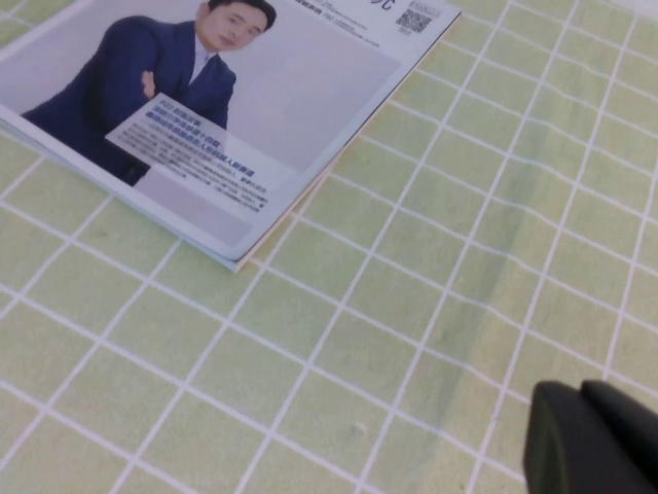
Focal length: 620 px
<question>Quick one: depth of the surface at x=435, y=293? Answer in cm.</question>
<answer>35.8 centimetres.</answer>
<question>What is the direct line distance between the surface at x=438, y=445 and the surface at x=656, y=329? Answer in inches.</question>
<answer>6.2 inches.</answer>
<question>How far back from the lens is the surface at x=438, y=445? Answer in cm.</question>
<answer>31.4 centimetres.</answer>
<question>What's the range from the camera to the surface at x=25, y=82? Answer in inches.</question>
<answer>15.2 inches.</answer>
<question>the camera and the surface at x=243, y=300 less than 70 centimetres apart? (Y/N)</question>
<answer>Y.</answer>
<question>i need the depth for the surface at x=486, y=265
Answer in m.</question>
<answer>0.374 metres.</answer>
